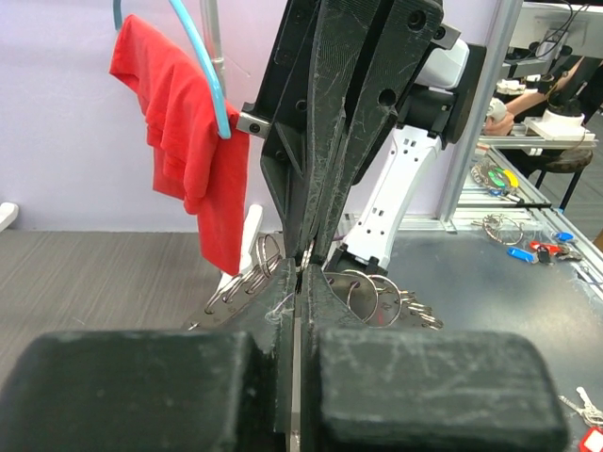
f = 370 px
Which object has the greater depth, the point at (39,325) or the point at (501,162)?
The point at (501,162)
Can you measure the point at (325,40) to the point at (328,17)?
About 0.8 cm
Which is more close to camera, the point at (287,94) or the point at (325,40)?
The point at (325,40)
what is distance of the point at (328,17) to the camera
About 14.5 cm
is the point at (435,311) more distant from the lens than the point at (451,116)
Yep
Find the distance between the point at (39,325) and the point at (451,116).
About 69.1 cm
